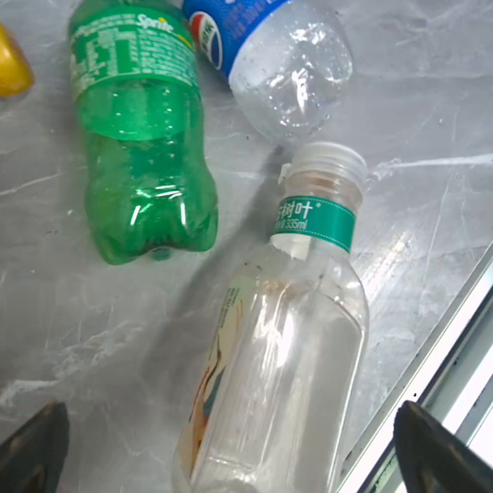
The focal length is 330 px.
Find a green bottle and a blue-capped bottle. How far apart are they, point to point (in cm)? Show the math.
Green bottle: at (150, 191), depth: about 14.0 cm
Blue-capped bottle: at (268, 34), depth: about 14.9 cm
Offset across the image: about 8.4 cm
Depth offset = 14.9 - 14.0 = 0.9 cm
Distance = sqrt(offset across the image^2 + depth offset^2) = sqrt(8.4^2 + 0.9^2) = 8.4 cm
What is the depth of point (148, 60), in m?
0.140
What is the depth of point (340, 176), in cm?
16.0
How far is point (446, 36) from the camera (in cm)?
21.7
